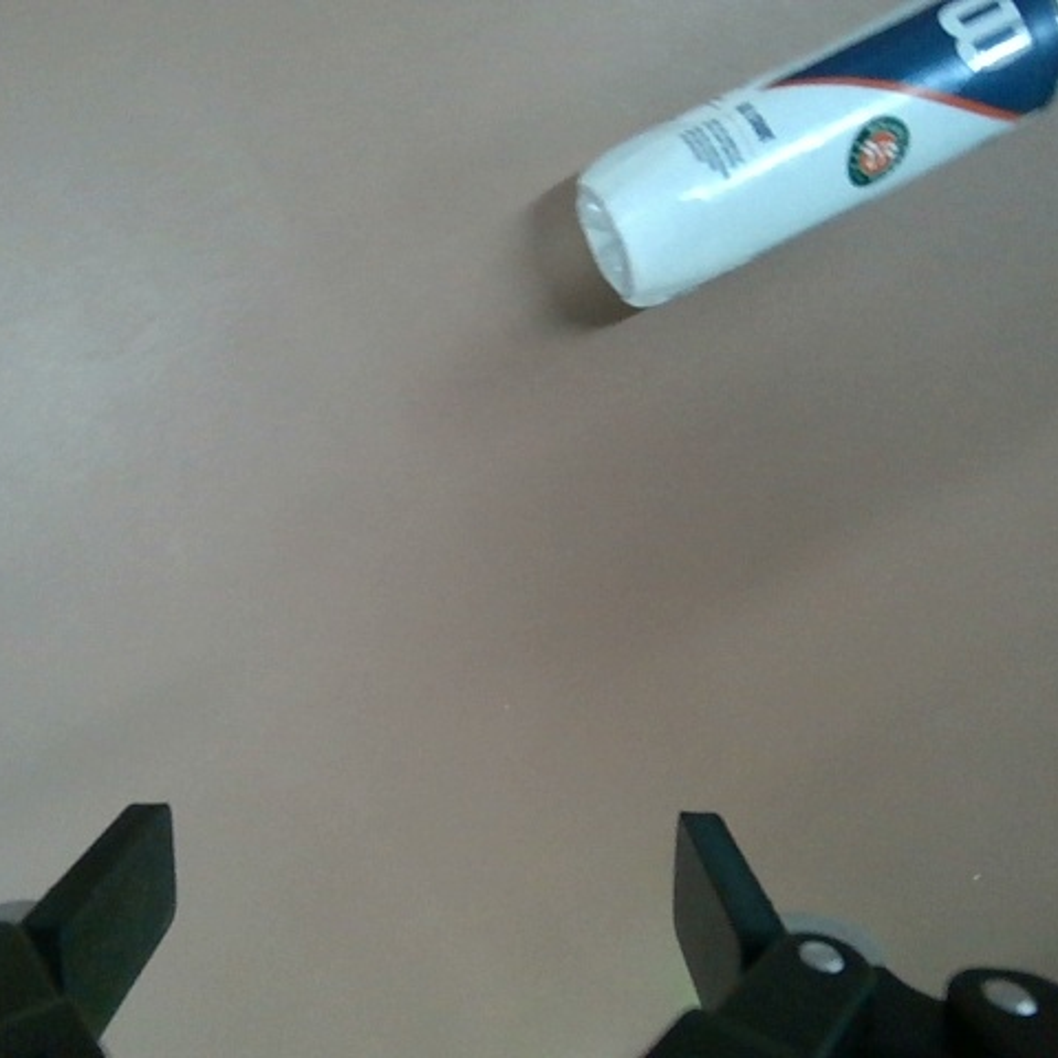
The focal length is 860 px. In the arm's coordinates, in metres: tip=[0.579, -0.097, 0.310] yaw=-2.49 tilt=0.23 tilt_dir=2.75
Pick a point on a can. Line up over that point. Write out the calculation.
Can: at (832, 133)
Spot straight below the gripper: (389, 490)
Offset right in the image ≈ 0.196 m
Offset up in the image ≈ 0.168 m
Image right, in the arm's axes = (cos(yaw), sin(yaw)) = (cos(-2.49), sin(-2.49)) = (-0.795, -0.606)
Image up, in the arm's axes = (-sin(yaw), cos(yaw)) = (0.606, -0.795)
Move = offset right × image right + offset up × image up = 0.196 × (-0.795, -0.606) + 0.168 × (0.606, -0.795) = (-0.054, -0.252) m
Target = tip + move = (0.579, -0.097) + (-0.054, -0.252) = (0.525, -0.349) m
Distance to move = √((-0.054)² + (-0.252)²) = 0.258 m
Lined up to begin with (within 0.02 m)? 0.258 ≥ 0.02, so no
